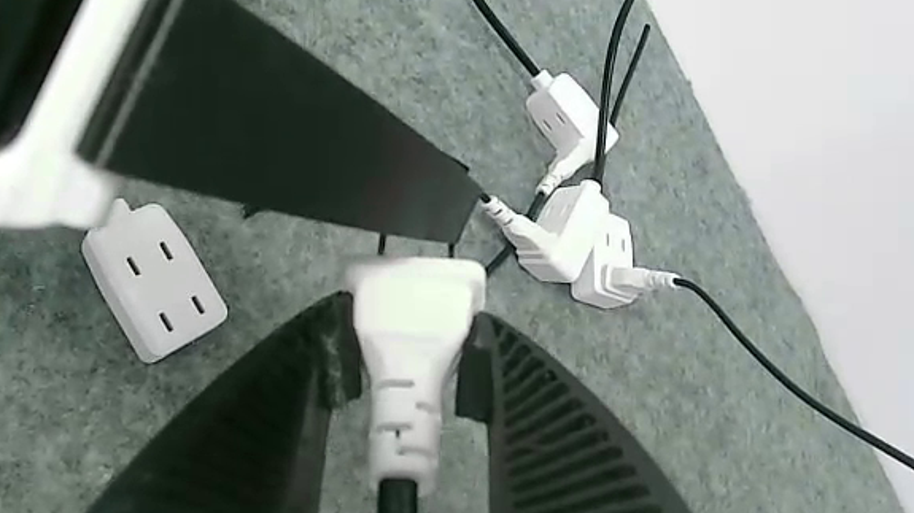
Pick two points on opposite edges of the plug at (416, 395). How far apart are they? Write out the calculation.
Physical span ≈ 4.0 cm
Opposite edges: (416, 258), (416, 482)
Apparent span = 482 − 258 = 224 px
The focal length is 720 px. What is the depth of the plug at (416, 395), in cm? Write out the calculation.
Depth = focal length × physical span ÷ apparent span = 720 × 4.0 ÷ 224 = 12.9 cm
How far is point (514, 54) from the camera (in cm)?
43.2
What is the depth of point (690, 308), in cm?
44.2
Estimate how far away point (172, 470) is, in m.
0.085
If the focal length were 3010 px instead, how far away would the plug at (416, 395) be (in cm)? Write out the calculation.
Depth = focal length × physical span ÷ apparent span = 3010 × 4.0 ÷ 224 = 53.8 cm
